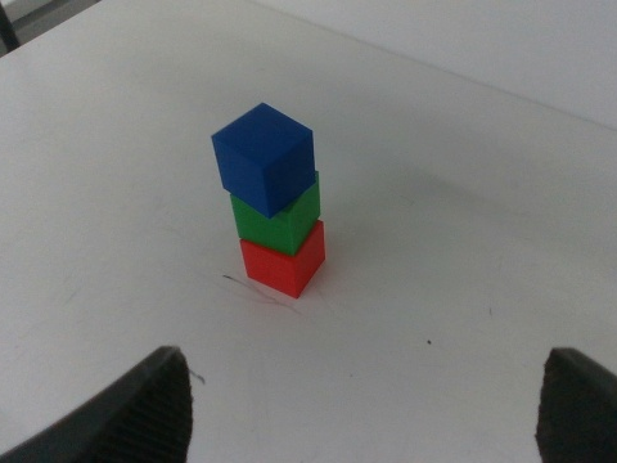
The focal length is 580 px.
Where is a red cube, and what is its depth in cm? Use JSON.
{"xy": [280, 270], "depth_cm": 47.5}
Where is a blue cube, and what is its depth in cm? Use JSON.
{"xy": [264, 143], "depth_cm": 39.4}
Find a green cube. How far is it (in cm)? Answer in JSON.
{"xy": [278, 232], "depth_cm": 44.2}
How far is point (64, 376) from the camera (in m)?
0.450
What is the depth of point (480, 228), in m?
0.545
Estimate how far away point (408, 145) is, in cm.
61.2
